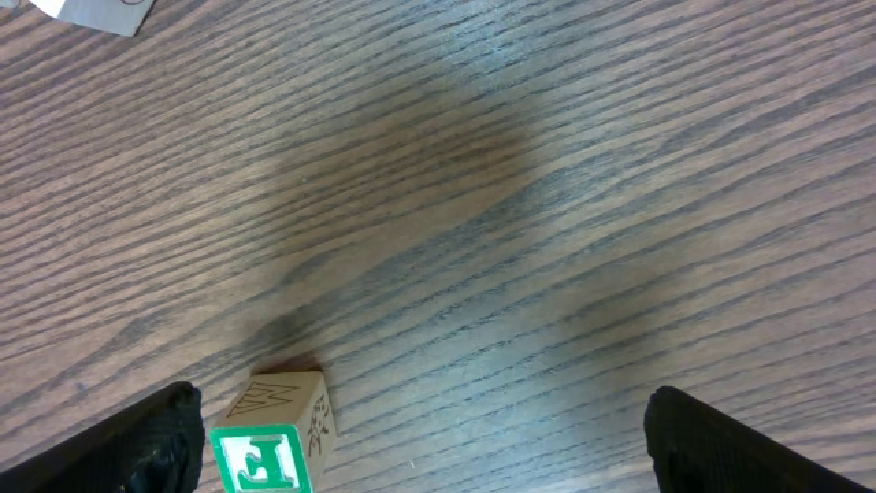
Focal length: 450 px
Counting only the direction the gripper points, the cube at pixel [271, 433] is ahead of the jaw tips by 3.1 centimeters.
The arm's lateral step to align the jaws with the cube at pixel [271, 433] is 5.2 centimeters to the left.
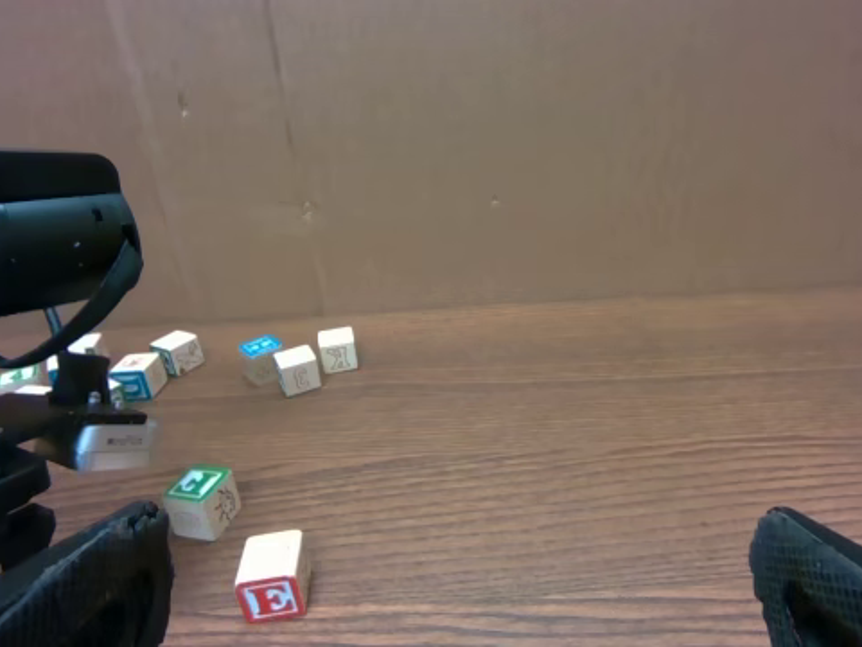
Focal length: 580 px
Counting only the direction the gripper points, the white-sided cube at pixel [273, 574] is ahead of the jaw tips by 13.6 centimeters.
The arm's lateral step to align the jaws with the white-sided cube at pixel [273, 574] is 10.0 centimeters to the left.
